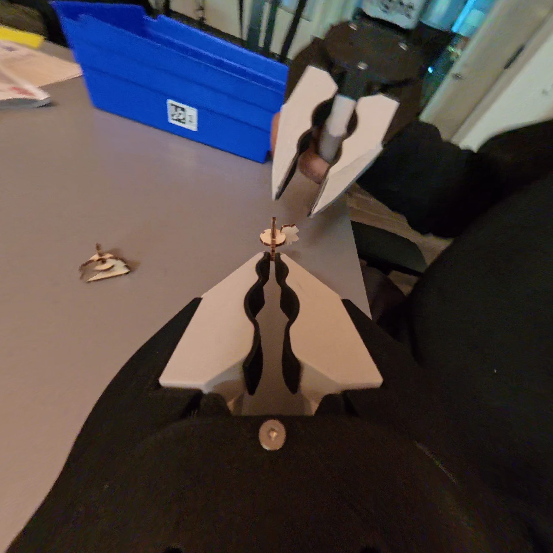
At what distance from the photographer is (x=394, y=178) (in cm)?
29.2

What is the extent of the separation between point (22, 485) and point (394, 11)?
0.355 meters

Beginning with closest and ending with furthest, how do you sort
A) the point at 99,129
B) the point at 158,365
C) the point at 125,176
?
the point at 158,365, the point at 125,176, the point at 99,129

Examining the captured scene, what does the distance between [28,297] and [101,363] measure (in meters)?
0.074

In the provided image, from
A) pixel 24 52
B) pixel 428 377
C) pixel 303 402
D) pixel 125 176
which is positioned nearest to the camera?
pixel 303 402

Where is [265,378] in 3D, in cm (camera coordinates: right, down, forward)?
(-0.8, 7.6, 17.3)

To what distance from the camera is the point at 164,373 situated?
6.6 cm

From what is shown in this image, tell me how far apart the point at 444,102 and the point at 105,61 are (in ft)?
12.529

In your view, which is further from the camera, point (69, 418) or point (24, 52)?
point (24, 52)

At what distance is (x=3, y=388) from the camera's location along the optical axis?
0.130 metres

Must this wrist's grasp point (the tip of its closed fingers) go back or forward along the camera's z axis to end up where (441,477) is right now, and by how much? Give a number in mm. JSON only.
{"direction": "back", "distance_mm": 108}

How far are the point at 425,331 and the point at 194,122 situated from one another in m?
0.410

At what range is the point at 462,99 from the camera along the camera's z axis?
8.348ft

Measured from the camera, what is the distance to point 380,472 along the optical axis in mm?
45

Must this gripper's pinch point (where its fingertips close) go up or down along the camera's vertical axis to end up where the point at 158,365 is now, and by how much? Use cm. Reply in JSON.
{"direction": "down", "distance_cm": 4.1}

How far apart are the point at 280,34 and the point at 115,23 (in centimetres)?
621.7

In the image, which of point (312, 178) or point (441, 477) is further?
point (312, 178)

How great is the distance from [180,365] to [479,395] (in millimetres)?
220

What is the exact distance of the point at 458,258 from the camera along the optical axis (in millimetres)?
241

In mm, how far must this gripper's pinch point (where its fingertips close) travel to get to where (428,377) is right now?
176

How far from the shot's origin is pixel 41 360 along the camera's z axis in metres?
0.142

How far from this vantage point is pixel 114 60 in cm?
29.8

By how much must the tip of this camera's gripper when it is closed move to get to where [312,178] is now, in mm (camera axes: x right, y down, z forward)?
(36, -83, 78)

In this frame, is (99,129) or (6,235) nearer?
(6,235)

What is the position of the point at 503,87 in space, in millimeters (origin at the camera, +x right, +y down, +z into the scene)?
(1973, -1640, 2018)

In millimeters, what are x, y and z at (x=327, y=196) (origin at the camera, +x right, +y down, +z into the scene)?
(32, -49, 142)

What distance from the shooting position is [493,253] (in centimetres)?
21.5
